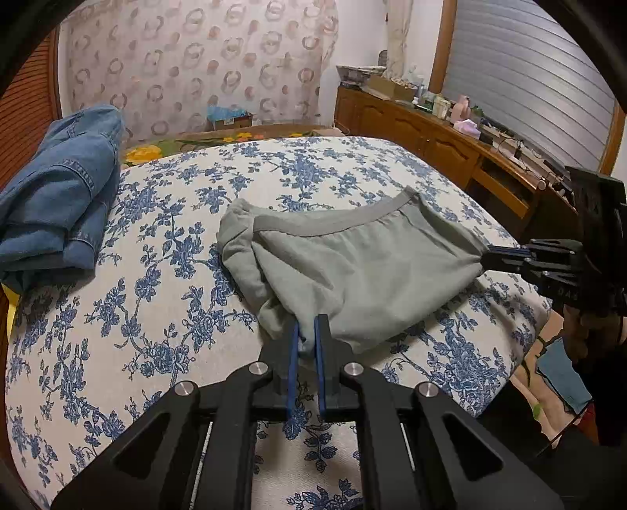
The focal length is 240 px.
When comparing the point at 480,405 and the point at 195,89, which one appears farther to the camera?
the point at 195,89

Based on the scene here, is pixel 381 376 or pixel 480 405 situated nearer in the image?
pixel 381 376

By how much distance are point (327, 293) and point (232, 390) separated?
0.092 m

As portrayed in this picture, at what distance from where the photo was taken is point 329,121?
6.553 feet

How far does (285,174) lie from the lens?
0.302 metres

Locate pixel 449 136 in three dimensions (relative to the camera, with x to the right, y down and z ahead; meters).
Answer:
(0.798, -0.717, 1.060)

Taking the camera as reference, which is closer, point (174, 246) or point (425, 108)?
point (174, 246)

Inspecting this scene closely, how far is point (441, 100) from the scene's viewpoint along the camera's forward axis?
121.6 centimetres

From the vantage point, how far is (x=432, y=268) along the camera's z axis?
0.181m

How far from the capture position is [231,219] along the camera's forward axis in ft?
0.617

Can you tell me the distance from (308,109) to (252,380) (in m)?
2.245

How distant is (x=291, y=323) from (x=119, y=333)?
0.437 ft

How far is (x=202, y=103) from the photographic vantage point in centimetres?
147.1

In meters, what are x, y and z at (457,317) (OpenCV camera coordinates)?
(0.128, 0.045, 0.175)

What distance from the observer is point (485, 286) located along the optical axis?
20.4 centimetres

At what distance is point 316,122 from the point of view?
193.9cm

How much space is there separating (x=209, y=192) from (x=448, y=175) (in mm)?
1353
